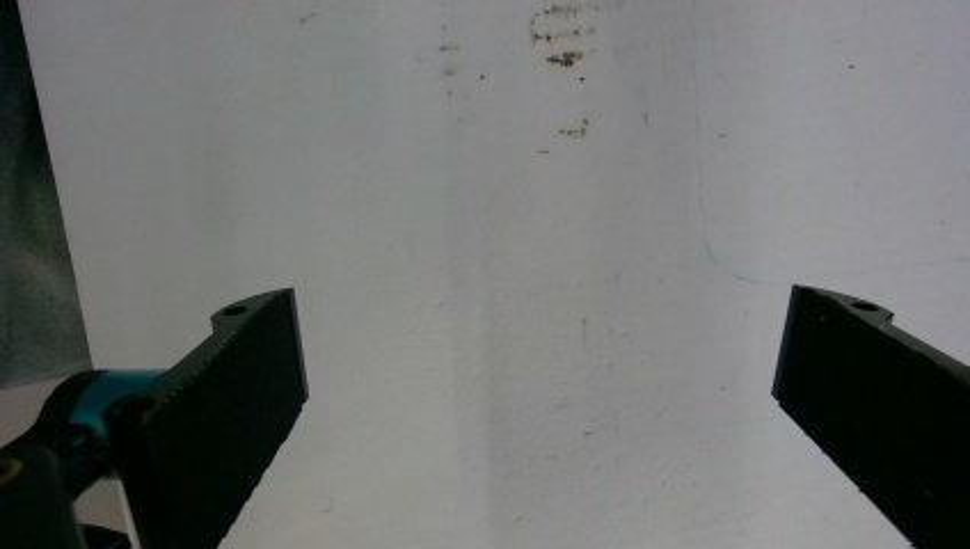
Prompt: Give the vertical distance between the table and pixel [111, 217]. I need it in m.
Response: 0.00 m

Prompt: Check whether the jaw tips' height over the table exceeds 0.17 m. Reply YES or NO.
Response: NO

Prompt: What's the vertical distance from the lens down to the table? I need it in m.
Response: 0.24 m

